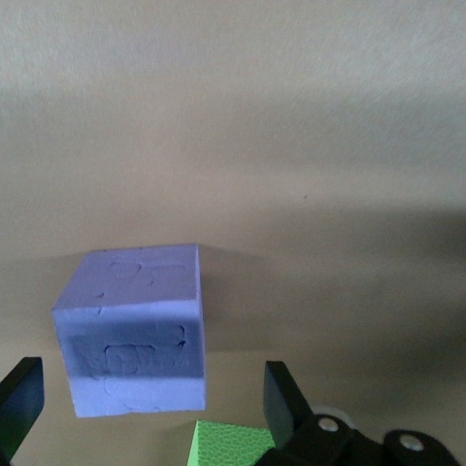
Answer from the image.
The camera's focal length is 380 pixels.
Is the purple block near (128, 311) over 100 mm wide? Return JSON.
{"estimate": false}
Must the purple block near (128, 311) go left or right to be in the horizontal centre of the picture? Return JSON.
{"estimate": "right"}
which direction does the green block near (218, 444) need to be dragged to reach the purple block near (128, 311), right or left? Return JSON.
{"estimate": "left"}
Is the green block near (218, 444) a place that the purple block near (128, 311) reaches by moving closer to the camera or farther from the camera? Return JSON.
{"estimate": "farther"}
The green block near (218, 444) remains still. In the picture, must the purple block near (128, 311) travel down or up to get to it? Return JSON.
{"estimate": "down"}
